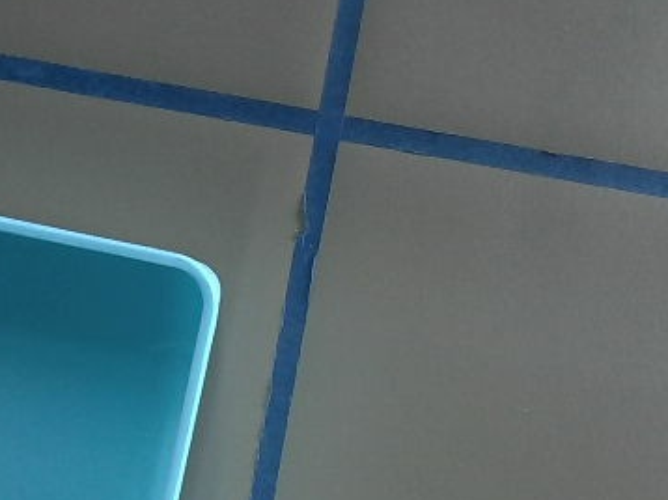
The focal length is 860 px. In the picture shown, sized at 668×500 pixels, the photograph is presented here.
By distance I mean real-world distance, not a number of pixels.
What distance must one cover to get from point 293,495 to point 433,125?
0.164 meters

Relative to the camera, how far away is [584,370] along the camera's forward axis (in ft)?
1.177

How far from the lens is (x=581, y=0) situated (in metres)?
0.355

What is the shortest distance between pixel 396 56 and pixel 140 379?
168mm

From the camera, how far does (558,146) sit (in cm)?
35.6

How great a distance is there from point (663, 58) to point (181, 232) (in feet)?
0.676

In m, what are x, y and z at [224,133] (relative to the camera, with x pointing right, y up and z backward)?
(-0.044, 0.047, -0.353)

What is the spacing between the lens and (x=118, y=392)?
352mm

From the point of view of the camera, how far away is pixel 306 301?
355mm

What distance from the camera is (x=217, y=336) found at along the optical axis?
354 mm

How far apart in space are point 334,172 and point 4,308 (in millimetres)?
146

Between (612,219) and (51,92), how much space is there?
0.233 metres

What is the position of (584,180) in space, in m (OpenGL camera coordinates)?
(0.102, 0.028, -0.356)

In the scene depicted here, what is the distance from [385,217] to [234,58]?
0.088 m

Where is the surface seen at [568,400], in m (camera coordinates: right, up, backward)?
(0.098, -0.063, -0.359)

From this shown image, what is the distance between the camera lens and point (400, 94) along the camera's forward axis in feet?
1.161

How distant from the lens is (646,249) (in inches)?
14.08

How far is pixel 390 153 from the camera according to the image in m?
0.354
